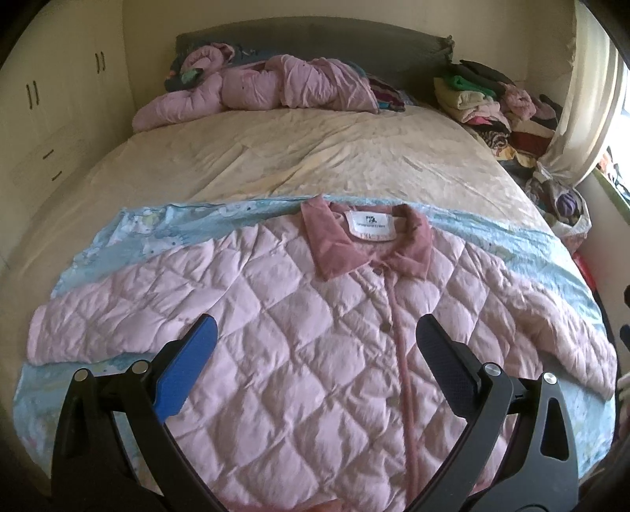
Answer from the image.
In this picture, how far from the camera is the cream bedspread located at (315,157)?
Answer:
around 66.0 centimeters
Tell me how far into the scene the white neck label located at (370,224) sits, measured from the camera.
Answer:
around 42.7 centimeters
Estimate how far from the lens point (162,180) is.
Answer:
around 61.5 centimeters
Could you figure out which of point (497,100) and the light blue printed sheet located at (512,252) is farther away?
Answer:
point (497,100)
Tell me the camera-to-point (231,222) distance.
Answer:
around 42.9 centimeters
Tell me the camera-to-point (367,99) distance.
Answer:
around 97.9 centimeters
